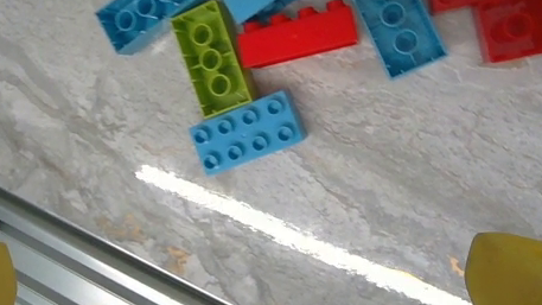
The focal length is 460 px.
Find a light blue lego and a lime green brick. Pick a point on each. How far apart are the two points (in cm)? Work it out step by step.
Light blue lego: at (403, 33), depth ≈ 24.7 cm
Lime green brick: at (224, 87), depth ≈ 28.0 cm
Offset across the image ≈ 10.0 cm
Depth offset = 28.0 - 24.7 = 3.3 cm
Total distance = √(offset across the image² + depth offset²) = √(10.0² + 3.3²) = 10.5 cm
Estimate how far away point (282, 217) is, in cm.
28.5
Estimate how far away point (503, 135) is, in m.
0.25
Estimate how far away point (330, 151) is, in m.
0.28
